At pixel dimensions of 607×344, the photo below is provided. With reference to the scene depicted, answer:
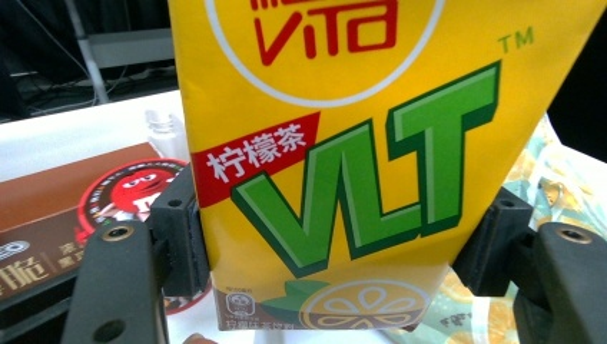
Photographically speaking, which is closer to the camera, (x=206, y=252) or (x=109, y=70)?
(x=206, y=252)

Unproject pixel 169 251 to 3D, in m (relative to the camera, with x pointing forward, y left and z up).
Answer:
(0.074, 0.032, -0.019)

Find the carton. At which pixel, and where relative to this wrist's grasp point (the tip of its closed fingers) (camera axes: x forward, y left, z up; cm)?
[344,156], offset (-5.1, 0.2, 0.5)

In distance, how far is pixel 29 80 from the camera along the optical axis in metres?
1.639

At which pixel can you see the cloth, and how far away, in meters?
(551, 178), 0.280 meters

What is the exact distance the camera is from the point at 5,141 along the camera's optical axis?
0.192m

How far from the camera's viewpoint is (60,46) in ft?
4.953

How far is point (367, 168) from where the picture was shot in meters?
0.062

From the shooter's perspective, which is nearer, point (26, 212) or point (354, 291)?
point (354, 291)

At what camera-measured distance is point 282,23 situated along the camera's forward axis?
4.7 cm

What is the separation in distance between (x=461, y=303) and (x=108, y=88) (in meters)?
1.930

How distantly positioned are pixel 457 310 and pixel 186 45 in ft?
0.585

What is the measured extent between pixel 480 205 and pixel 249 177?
0.052 meters

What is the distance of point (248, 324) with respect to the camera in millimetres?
92

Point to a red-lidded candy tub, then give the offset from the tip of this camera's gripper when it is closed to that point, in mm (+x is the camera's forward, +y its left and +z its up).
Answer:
[126, 189], offset (53, 104, -7)

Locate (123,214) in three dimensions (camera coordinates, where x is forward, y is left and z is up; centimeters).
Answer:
(15.2, 8.9, -2.1)

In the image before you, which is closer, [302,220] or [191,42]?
[191,42]

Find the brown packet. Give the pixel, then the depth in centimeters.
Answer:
(65, 208), 18.1 centimeters

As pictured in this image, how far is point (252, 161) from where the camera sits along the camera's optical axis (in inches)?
2.39

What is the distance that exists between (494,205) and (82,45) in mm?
1680

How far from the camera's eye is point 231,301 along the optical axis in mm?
86
